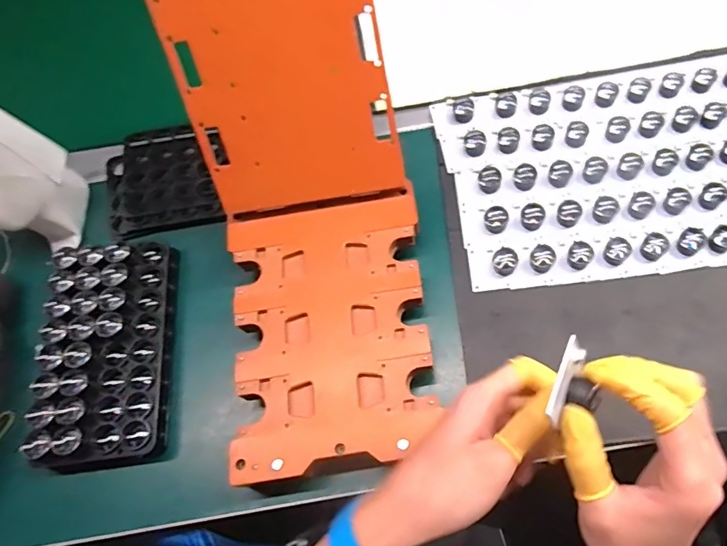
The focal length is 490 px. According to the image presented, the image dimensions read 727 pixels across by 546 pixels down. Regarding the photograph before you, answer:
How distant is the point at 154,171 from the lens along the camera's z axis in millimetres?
553

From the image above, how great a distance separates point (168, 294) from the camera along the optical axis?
1.570ft

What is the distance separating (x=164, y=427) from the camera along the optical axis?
0.434 meters

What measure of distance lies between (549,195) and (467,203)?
3.14 inches

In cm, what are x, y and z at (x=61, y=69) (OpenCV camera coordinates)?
(-48.3, -32.7, 94.9)

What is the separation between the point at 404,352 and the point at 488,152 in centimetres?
22.5

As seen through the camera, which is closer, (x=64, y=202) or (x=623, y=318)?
(x=623, y=318)

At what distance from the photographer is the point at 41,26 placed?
2.926 ft

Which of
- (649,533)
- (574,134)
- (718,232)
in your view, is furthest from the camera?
(574,134)

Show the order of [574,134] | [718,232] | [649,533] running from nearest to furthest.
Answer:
1. [649,533]
2. [718,232]
3. [574,134]

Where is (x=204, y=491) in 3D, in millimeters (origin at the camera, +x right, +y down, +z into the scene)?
(-131, 186, 425)

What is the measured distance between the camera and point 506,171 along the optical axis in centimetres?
47.9

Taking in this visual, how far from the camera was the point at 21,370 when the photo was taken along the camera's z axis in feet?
1.480

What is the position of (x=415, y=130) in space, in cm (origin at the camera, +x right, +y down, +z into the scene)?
(5.7, -14.6, 52.9)

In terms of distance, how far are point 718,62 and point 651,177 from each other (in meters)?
0.157

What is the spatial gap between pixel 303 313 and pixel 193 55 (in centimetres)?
20.9

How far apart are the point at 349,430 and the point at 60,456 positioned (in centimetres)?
22.9

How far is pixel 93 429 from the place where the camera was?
1.403 ft

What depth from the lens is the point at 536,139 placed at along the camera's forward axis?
0.482 metres

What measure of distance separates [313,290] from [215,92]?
169 mm

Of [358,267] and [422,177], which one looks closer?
[358,267]

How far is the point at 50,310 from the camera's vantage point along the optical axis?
0.466 metres
